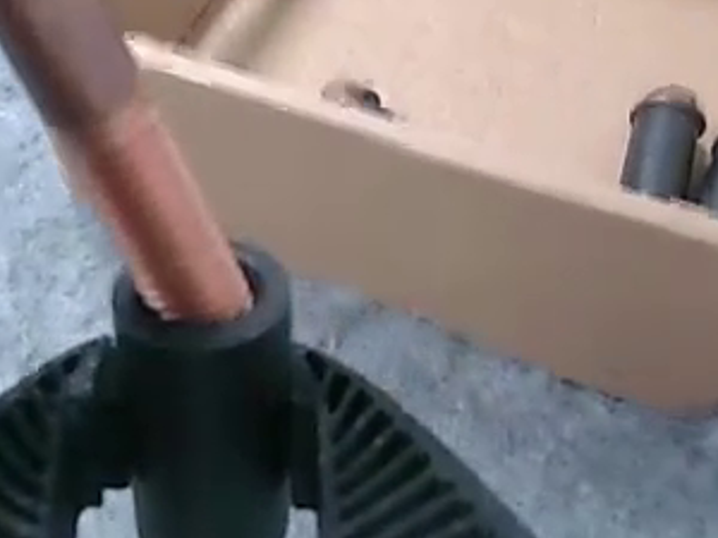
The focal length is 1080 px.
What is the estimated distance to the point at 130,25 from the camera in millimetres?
315

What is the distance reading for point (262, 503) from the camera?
0.422 feet

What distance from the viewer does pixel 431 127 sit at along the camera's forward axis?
1.063 ft

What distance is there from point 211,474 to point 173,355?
1.8 cm

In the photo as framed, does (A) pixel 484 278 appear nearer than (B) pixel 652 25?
Yes

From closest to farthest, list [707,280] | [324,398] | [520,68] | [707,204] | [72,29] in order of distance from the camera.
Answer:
[72,29]
[324,398]
[707,280]
[707,204]
[520,68]

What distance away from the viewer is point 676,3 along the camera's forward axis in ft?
1.16

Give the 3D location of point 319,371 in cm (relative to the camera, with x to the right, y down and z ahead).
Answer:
(-0.5, 1.2, 12.8)

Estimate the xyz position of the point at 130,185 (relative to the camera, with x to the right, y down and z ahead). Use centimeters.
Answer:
(-2.3, -0.8, 10.6)

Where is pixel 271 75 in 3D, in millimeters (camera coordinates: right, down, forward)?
(-27, -61, 339)

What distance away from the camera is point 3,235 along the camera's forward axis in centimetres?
30.6

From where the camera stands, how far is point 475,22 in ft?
1.15

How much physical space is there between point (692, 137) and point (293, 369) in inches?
8.20

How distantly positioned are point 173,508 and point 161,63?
15.1 cm

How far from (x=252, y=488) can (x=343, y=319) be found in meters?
0.16

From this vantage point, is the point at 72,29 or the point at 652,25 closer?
the point at 72,29

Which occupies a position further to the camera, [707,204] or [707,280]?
[707,204]

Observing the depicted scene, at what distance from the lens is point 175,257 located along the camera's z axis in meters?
0.11

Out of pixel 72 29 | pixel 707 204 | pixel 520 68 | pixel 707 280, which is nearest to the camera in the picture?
pixel 72 29

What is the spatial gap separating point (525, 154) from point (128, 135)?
0.729 feet

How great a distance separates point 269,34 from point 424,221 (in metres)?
0.13

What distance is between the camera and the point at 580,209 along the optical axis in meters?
0.23

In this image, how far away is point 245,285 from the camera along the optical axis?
0.12 meters
